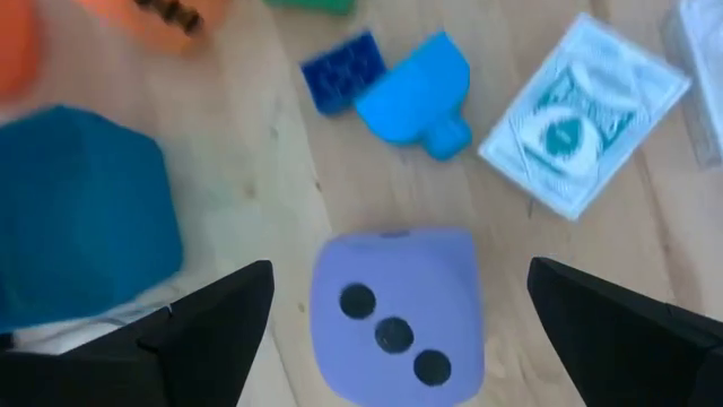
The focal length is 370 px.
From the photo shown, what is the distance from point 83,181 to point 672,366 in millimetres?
356

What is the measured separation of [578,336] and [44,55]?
0.40 m

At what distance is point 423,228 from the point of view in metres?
0.23

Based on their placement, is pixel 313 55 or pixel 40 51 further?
pixel 40 51

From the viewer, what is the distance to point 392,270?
0.16 metres

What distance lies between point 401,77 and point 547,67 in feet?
0.26

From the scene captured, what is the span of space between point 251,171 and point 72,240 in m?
0.17

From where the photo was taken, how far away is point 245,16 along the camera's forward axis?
0.25m

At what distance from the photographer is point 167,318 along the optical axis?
0.226 feet

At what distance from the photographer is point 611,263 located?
21.3 cm

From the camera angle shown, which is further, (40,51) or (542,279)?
(40,51)

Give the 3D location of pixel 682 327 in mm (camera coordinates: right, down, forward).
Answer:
(55, 21, 63)

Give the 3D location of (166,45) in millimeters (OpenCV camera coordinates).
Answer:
(-128, -105, 235)

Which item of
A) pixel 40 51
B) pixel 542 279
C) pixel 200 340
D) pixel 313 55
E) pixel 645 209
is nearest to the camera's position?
pixel 200 340

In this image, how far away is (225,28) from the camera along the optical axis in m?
0.26

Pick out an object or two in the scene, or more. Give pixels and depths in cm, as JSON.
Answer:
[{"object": "purple die", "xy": [393, 314], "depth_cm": 16.0}]

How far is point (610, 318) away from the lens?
0.07m

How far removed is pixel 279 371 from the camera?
25.8 cm
